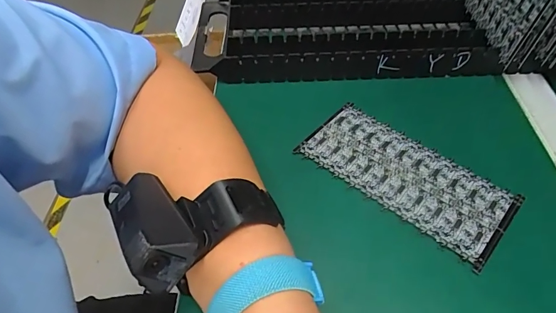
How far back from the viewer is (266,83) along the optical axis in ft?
1.30

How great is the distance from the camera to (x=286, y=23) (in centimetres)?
45.0

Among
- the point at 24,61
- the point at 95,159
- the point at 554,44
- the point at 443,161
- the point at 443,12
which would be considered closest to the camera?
the point at 24,61

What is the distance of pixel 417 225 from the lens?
28.6cm

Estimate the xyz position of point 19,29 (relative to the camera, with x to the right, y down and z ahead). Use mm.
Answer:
(-149, -73, 221)

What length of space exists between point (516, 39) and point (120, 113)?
0.36m

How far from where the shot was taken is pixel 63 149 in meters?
0.25

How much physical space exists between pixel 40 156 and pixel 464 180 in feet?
1.00

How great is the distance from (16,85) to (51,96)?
19 millimetres

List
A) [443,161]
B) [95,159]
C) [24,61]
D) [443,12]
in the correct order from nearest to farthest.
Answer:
[24,61], [95,159], [443,161], [443,12]

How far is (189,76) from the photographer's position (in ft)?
0.99

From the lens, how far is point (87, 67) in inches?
9.84

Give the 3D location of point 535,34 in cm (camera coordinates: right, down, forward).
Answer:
(23.8, -11.2, 35.5)

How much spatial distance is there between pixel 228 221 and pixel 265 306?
0.05 meters

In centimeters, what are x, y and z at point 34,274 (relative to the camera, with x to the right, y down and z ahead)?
(-14.2, 6.8, 22.4)

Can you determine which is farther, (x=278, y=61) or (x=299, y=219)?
(x=278, y=61)

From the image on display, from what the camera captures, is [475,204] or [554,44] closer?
[475,204]

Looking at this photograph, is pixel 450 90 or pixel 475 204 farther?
pixel 450 90

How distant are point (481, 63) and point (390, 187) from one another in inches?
7.62

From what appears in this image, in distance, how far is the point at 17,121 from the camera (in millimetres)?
218

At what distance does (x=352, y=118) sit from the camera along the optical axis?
35.6 cm

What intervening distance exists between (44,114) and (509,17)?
409 mm

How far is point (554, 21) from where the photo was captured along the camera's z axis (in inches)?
13.56
